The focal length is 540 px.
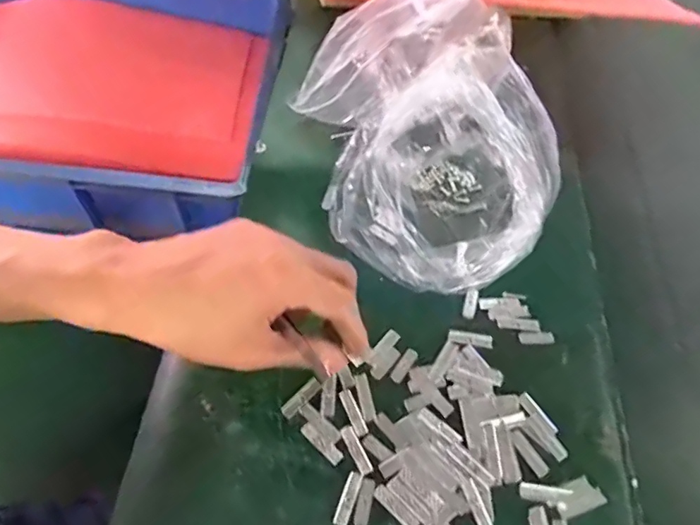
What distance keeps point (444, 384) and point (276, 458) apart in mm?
117

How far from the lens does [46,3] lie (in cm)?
84.0

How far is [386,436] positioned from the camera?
33.9 cm

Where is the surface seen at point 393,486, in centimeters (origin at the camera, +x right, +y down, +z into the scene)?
(2.6, 13.3, 32.1)

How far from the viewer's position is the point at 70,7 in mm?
843

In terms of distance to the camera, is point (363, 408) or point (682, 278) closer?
point (363, 408)

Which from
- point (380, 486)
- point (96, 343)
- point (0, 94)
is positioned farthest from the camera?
point (0, 94)

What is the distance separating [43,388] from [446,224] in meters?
0.556

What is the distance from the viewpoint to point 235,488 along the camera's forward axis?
317 millimetres

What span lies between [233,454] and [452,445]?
13.4 centimetres

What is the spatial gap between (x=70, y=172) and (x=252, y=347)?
1.490 ft

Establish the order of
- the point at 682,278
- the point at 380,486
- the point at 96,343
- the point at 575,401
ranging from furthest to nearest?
the point at 682,278 > the point at 96,343 > the point at 575,401 > the point at 380,486

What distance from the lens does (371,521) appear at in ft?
1.023

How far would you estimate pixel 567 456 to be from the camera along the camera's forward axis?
332 mm

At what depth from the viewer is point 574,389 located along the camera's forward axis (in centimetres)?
36.1

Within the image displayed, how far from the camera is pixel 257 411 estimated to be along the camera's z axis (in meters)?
0.341

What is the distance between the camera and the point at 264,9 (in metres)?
0.838

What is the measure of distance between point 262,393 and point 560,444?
19.0cm

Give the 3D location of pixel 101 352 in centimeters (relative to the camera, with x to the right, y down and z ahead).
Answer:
(-32.8, 11.8, 71.4)

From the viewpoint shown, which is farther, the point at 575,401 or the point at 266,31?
the point at 266,31

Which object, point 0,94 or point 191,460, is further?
point 0,94

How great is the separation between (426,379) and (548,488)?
96 millimetres

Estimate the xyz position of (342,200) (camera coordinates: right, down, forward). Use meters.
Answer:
(-0.006, -0.048, 0.418)
